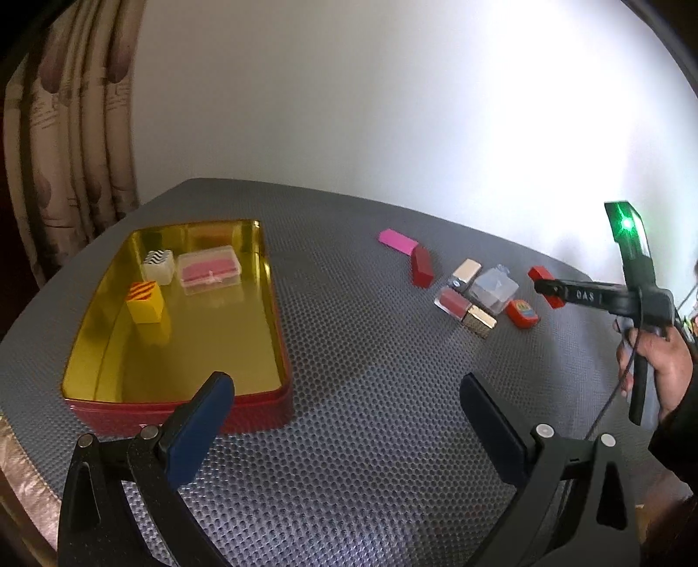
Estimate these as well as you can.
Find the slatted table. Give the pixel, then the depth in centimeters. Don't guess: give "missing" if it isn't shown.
missing

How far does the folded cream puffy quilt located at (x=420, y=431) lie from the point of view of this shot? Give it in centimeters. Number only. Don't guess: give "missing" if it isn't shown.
missing

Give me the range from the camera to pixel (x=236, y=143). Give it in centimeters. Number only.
52.9

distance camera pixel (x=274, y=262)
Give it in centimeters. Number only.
35.2

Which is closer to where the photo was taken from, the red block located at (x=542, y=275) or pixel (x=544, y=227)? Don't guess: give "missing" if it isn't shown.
red block located at (x=542, y=275)

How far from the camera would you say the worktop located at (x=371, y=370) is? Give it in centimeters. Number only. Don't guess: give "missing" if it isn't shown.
24.8

